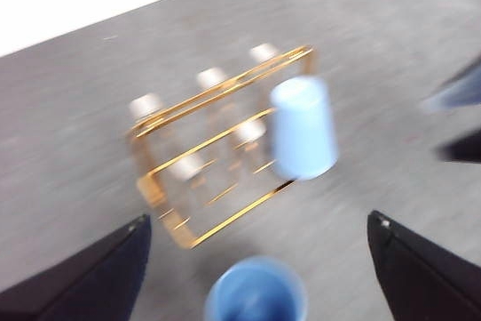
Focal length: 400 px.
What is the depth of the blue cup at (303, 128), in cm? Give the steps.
True size ~ 13.1 cm
Opposite edges: (301, 75), (306, 179)
Size in pixels = sqrt((306 - 301)**2 + (179 - 75)**2) = 104 px
Depth = focal length * true size / size in pixels = 400 * 13.1 / 104 = 50.4 cm
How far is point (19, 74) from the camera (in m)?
0.685
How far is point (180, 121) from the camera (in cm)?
62.9
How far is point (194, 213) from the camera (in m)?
0.532
